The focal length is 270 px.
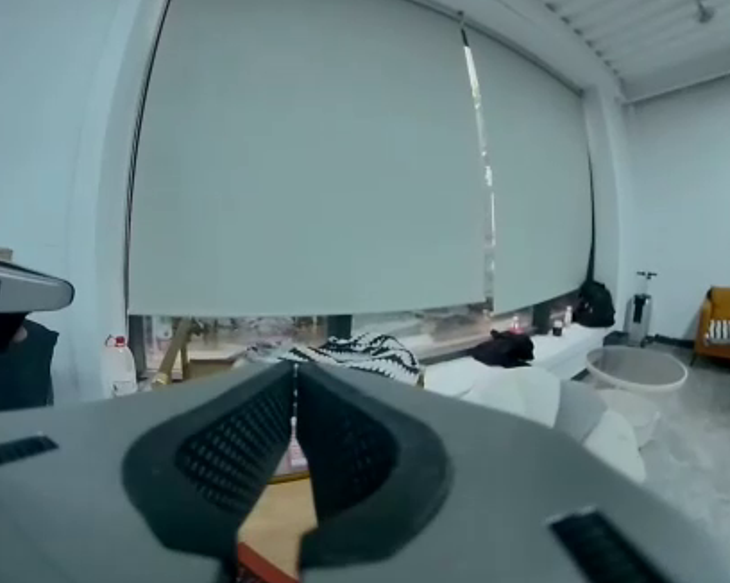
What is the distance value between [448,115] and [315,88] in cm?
74.9

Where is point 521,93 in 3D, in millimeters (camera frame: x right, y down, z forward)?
(1214, -1317, 1555)

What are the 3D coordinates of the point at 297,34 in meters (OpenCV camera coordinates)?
(-0.244, -1.145, 0.844)

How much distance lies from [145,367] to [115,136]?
37.79 inches

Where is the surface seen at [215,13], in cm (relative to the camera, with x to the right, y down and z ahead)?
(-59.3, -120.1, 65.5)

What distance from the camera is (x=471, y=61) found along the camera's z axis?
130.9 centimetres

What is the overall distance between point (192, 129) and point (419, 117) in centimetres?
107.4

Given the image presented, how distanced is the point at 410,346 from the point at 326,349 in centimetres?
80.9

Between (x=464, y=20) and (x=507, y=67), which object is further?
(x=507, y=67)

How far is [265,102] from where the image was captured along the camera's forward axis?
85.5 centimetres

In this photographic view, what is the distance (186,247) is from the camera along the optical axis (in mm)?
841

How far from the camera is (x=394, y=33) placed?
105.2 centimetres

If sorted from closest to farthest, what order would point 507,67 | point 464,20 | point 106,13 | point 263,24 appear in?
point 106,13
point 263,24
point 464,20
point 507,67

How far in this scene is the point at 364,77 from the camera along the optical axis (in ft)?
3.356

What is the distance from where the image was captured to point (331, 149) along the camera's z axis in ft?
3.338

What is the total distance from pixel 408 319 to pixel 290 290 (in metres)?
0.758

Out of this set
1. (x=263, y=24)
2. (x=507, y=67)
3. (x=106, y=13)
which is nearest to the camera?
(x=106, y=13)

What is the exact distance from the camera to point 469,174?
138.0 centimetres

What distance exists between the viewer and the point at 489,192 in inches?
57.70

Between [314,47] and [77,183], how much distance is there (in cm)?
113.1

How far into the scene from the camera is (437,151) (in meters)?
1.262

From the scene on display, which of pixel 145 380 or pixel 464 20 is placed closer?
pixel 145 380

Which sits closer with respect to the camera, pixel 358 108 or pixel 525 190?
pixel 358 108
